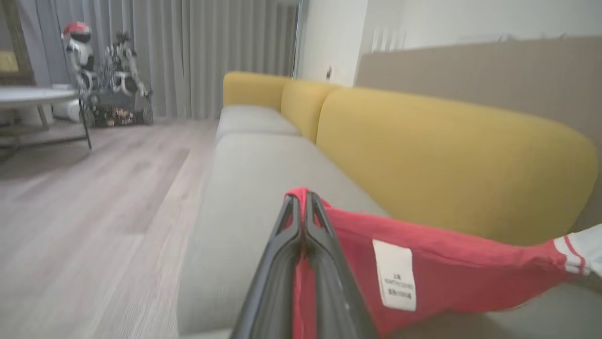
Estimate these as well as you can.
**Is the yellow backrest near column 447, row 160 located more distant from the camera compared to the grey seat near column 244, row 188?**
No.

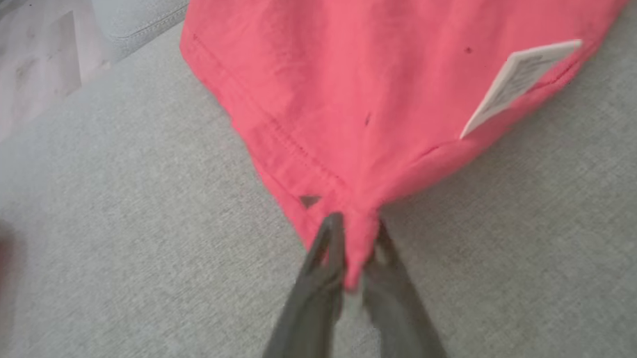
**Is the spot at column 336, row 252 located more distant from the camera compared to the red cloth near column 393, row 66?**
No.

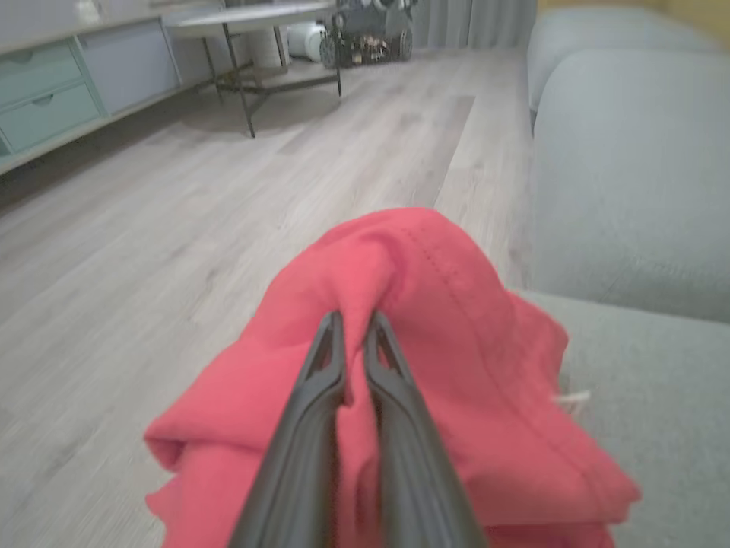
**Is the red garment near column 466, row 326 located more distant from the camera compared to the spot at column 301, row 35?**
No.

